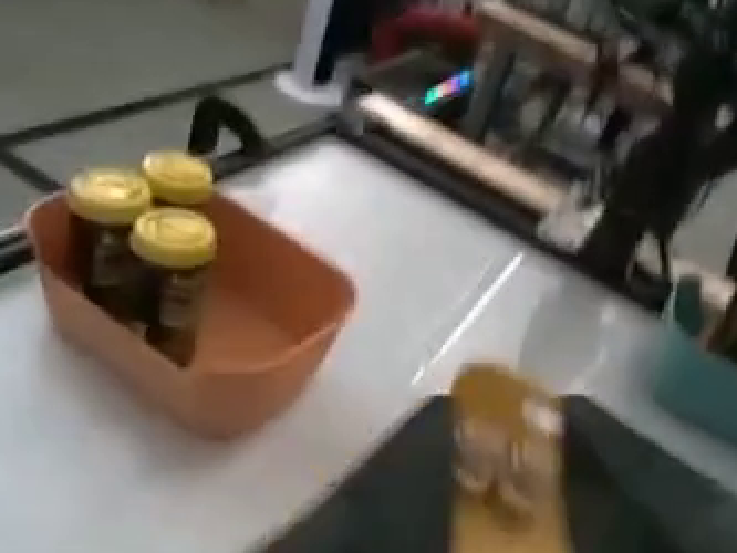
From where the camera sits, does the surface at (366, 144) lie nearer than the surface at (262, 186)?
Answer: No.
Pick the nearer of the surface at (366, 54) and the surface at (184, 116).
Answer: The surface at (184, 116).
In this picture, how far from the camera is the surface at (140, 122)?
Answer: About 2.54 m.
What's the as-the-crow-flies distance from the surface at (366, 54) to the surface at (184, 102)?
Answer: About 1.03 m.
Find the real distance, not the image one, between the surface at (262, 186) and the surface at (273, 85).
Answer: About 2.43 m.
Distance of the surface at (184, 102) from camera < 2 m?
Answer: No.
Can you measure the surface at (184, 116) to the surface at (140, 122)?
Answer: About 0.17 m.
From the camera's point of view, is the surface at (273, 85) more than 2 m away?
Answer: Yes.
